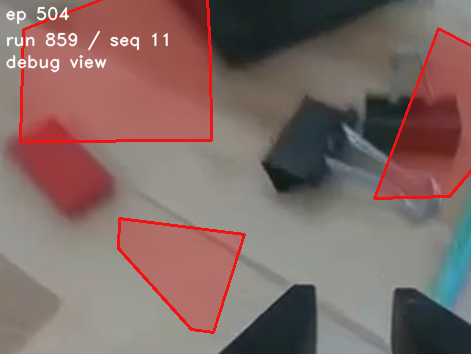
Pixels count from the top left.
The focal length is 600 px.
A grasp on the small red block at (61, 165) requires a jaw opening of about 0.8 inches.
